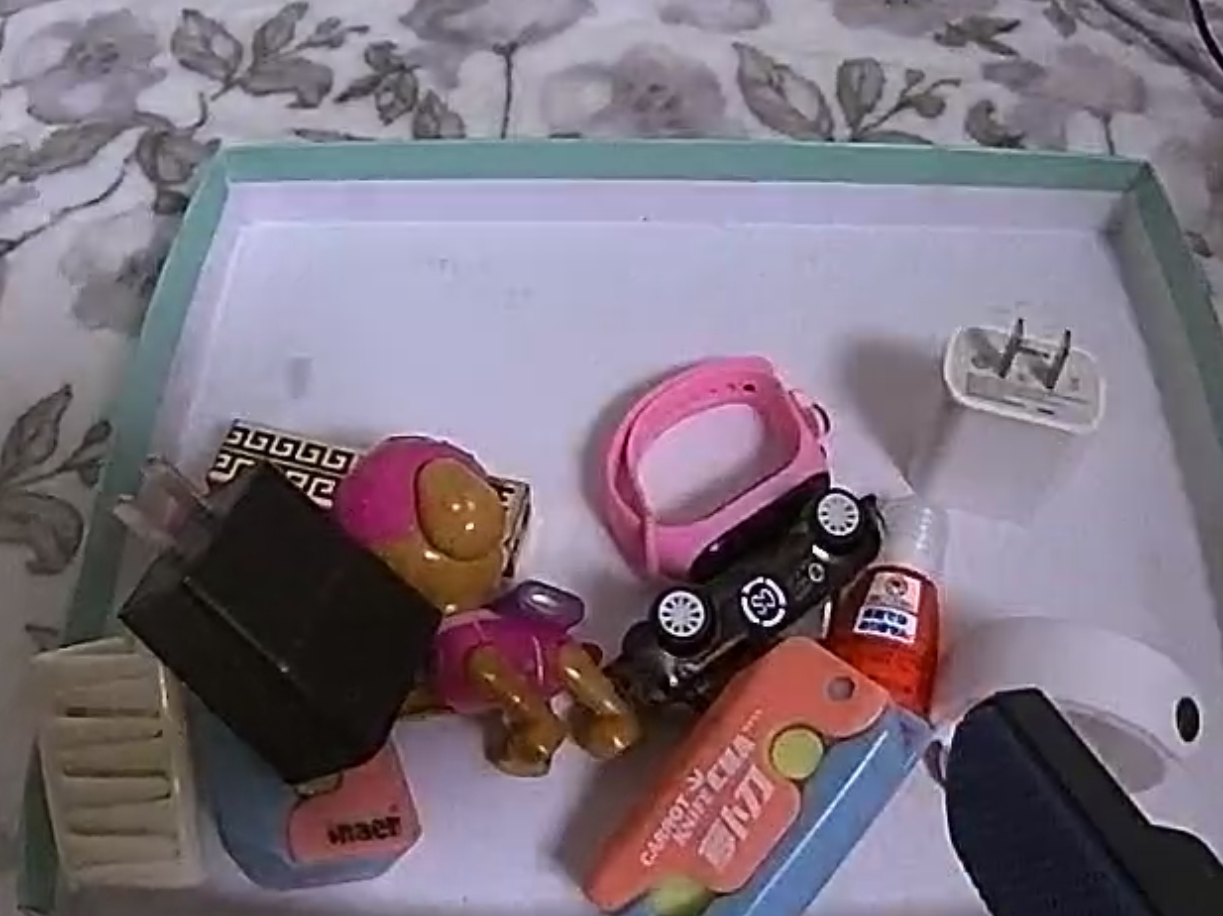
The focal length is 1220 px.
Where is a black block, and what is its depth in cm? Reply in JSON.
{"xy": [278, 653], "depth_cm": 21.4}
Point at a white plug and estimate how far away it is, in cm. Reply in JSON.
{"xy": [1019, 387], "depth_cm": 26.3}
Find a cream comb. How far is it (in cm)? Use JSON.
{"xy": [117, 764], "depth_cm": 22.5}
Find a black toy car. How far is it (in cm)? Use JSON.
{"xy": [754, 597], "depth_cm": 24.9}
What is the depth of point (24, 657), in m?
0.292
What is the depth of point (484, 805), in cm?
25.7
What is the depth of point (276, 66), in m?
0.429
